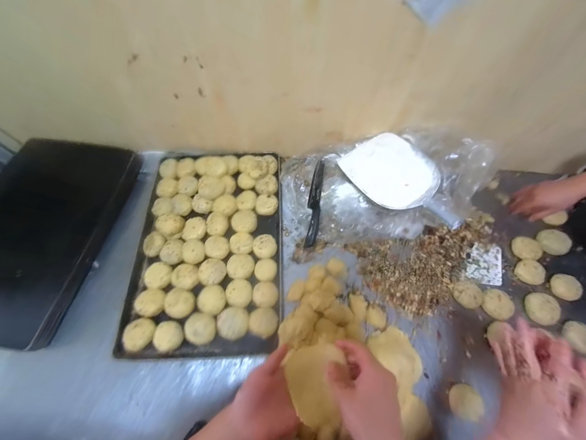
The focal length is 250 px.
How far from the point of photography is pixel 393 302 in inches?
24.62

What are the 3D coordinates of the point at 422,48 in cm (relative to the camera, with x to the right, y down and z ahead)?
(25.8, -34.1, 49.2)

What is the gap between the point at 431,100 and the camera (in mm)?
588

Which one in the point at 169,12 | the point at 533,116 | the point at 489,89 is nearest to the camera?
the point at 169,12

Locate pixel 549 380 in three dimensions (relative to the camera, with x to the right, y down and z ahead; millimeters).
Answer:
(339, 212, 326)

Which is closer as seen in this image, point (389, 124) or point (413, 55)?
point (413, 55)

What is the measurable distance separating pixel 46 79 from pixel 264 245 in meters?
0.785

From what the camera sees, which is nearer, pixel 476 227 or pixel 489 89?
pixel 489 89

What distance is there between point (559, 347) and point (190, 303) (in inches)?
27.02

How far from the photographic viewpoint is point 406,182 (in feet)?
2.052

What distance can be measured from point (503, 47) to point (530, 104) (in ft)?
0.639

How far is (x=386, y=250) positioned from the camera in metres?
0.684

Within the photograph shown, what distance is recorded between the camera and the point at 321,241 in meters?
0.692

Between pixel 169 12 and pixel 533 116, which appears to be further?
pixel 533 116

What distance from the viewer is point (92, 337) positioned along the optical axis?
1.961ft

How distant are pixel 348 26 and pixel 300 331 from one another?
0.610 meters

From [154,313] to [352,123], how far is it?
0.703 m

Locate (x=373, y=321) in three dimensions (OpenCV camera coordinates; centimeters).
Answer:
(19.3, 24.3, 59.5)

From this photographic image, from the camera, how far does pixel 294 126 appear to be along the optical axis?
705 millimetres

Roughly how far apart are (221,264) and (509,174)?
0.940 meters

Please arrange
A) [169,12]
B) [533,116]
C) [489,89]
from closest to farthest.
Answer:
[169,12], [489,89], [533,116]

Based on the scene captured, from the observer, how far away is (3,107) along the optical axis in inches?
28.81

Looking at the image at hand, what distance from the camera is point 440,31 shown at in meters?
0.466
